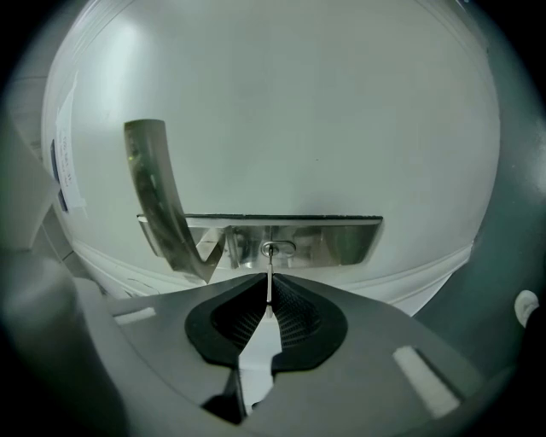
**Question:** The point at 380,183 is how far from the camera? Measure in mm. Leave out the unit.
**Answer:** 128

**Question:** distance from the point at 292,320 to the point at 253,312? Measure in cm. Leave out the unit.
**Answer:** 3.0

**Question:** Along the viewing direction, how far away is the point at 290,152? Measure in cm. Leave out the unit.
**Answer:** 11.7

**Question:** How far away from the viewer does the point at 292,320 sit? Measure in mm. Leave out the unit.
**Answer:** 76

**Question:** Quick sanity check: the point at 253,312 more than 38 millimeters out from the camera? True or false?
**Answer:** true

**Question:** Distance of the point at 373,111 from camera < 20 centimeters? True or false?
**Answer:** true

